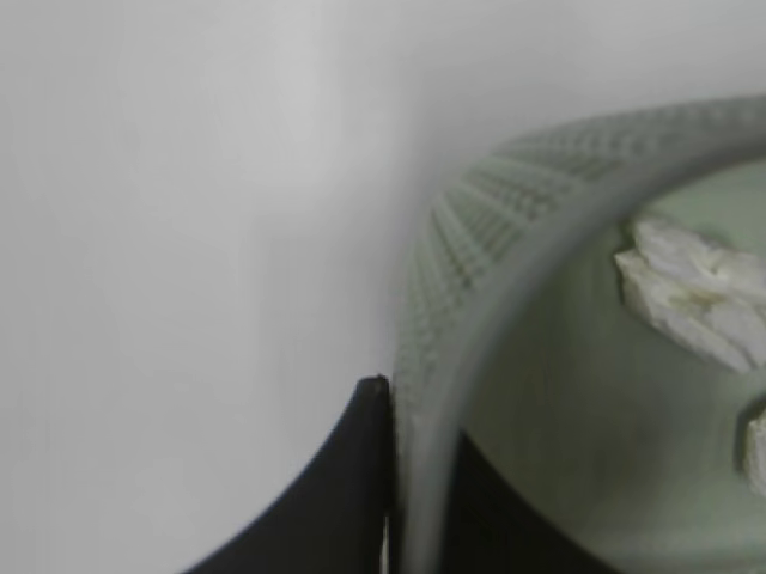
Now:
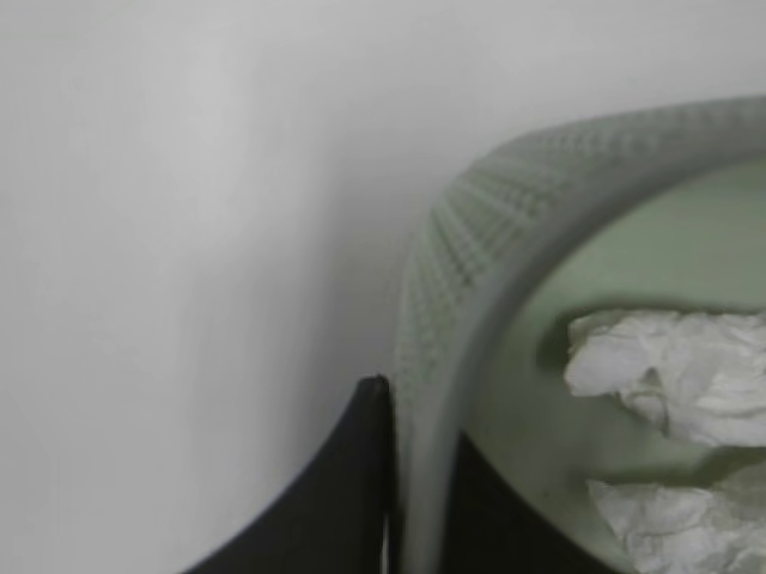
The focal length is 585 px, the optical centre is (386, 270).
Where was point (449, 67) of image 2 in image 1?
out of view
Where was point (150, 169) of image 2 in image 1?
[277, 109]
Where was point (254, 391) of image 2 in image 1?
[383, 332]
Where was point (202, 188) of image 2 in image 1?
[329, 126]
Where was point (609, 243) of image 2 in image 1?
out of view
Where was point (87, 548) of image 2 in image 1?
[233, 478]
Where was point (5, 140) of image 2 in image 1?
[142, 88]
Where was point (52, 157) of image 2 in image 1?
[185, 102]
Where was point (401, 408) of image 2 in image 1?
on the gripper
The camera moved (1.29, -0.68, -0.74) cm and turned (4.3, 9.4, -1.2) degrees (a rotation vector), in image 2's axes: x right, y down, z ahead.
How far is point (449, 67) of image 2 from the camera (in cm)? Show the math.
Same point in image 1: out of view, so can't triangulate
Depth by eye: about 21.1 cm
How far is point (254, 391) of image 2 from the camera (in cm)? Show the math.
Same point in image 1: (383, 332)
Lens distortion: small
Corrected for the turn = (383, 332) rotated by (-4.3, -9.4, 1.2) degrees = (284, 377)
Disparity in x = 284 - 254 = 30 px
Pixels from centre = 284 - 386 = -102 px
Depth = (focal length * move right - pixels from centre * move ahead) / disparity = (585 * 1.29 - (-102) * (-0.74)) / 30 = (754.65 - 75.48) / 30 = 679.17 / 30 = 22.6 cm
